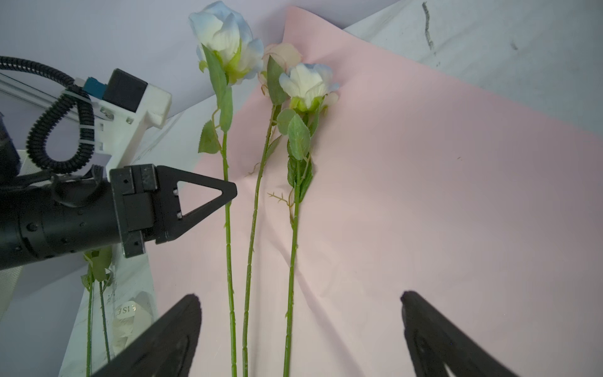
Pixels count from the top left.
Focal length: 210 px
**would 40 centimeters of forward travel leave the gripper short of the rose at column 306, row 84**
no

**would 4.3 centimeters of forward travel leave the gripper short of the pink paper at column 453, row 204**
yes

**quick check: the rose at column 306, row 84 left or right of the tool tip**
right

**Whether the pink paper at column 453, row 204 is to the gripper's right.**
yes

